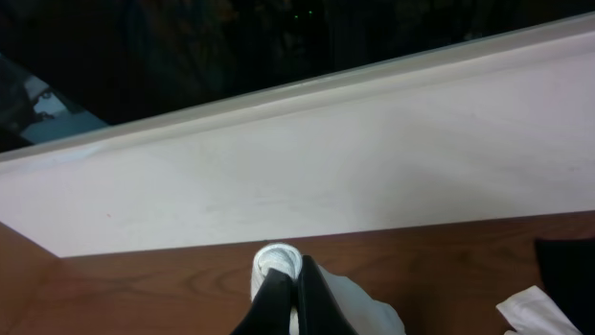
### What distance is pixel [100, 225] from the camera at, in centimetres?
81.2 centimetres.

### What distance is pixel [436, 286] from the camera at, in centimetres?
58.8 centimetres.

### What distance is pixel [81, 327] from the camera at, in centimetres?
76.9 centimetres.

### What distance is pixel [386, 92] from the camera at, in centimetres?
46.6 centimetres.

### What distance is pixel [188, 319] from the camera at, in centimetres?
69.6 centimetres.

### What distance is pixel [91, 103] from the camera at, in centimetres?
58.7 centimetres.

